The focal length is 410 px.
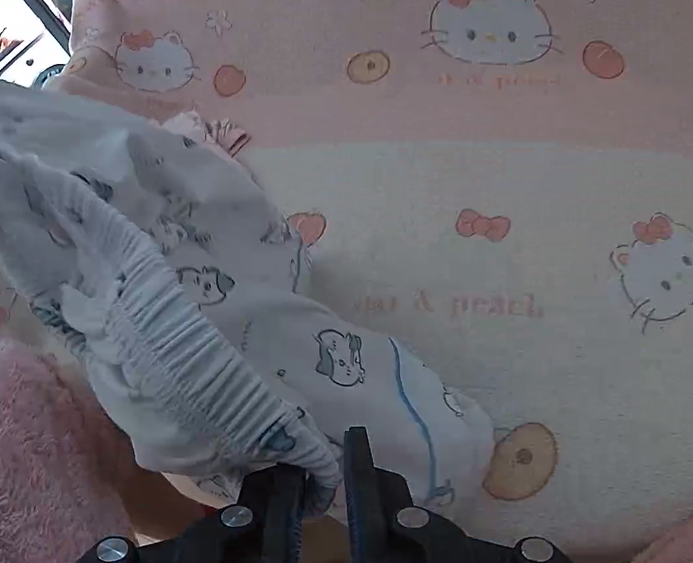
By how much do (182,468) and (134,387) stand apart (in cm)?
2.5

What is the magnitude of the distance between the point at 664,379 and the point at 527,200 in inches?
8.65

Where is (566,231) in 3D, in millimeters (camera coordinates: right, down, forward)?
(210, -54, 345)

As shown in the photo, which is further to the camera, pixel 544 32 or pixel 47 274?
pixel 544 32

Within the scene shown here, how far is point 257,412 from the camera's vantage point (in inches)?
3.59

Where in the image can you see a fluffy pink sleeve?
[13, 433]

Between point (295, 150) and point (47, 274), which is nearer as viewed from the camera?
point (47, 274)

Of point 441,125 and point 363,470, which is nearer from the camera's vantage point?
point 363,470

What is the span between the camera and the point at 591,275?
1.021ft

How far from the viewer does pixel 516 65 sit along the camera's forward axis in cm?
47.8

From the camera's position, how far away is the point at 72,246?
0.10 meters

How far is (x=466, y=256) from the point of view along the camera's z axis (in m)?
0.37

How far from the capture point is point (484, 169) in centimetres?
42.4

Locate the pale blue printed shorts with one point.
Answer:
[191, 275]

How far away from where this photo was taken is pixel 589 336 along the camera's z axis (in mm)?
282

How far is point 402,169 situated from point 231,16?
0.41 metres

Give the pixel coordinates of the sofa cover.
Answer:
(620, 222)

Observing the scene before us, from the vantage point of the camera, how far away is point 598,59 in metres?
0.42

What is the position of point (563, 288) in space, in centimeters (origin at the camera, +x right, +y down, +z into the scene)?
(18.8, 0.0, 31.5)

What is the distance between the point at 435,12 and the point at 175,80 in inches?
18.06
